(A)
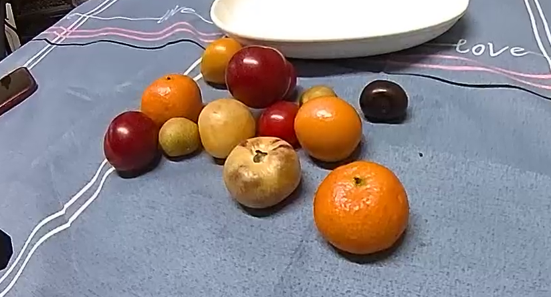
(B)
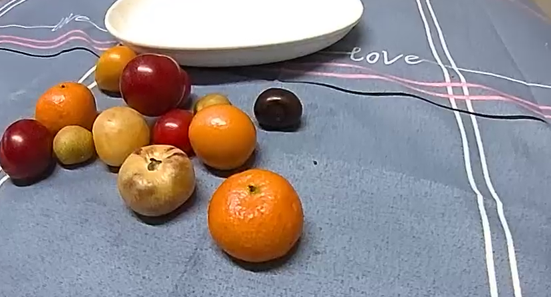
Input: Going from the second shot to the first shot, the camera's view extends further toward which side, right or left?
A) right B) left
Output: B
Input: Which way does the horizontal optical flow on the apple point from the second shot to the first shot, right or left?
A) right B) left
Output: A
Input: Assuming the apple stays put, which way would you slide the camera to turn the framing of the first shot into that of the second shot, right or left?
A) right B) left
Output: A
